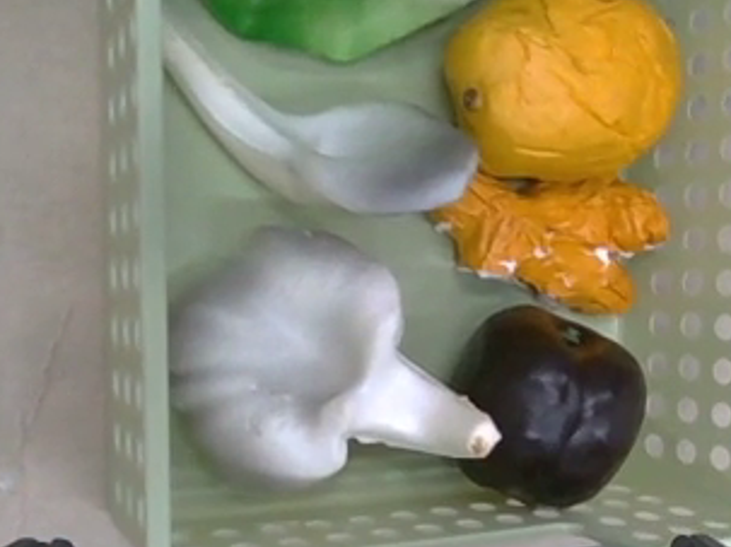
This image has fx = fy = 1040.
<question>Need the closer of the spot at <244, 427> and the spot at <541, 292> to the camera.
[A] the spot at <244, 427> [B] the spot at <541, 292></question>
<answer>[A]</answer>
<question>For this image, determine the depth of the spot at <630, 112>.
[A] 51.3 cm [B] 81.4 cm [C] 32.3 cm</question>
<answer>[C]</answer>
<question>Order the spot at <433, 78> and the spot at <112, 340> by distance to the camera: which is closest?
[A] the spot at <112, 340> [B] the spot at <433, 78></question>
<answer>[A]</answer>
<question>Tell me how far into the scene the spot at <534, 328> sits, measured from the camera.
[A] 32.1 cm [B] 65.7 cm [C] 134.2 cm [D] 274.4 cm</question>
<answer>[A]</answer>
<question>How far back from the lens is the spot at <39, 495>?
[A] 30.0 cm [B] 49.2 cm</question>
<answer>[A]</answer>
